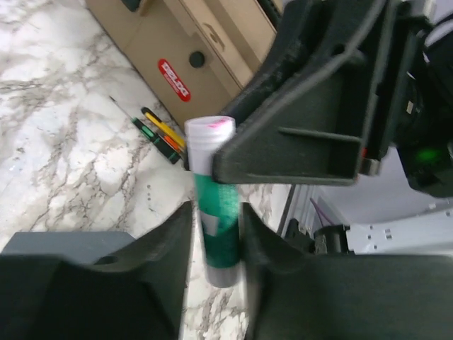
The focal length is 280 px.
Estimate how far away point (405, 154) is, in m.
0.23
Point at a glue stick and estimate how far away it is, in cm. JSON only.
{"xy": [208, 132], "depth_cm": 11.1}
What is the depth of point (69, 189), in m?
0.35
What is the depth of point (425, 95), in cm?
19.6
